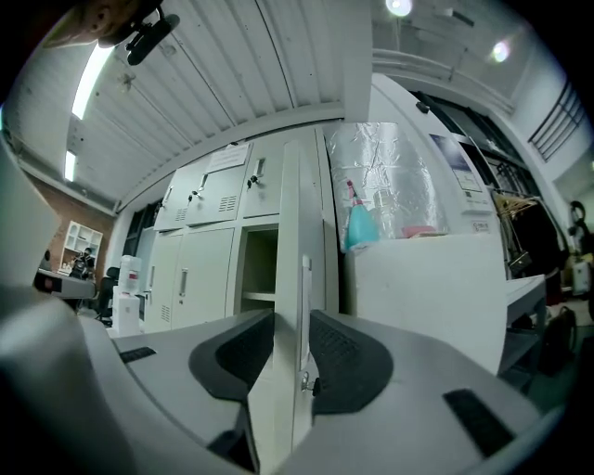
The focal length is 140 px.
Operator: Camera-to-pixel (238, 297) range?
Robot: 390 millimeters.
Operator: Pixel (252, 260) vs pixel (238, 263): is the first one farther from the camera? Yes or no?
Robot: Yes.
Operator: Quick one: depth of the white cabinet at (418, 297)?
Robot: 219 millimeters.
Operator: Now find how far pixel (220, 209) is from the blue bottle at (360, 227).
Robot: 485 millimeters.
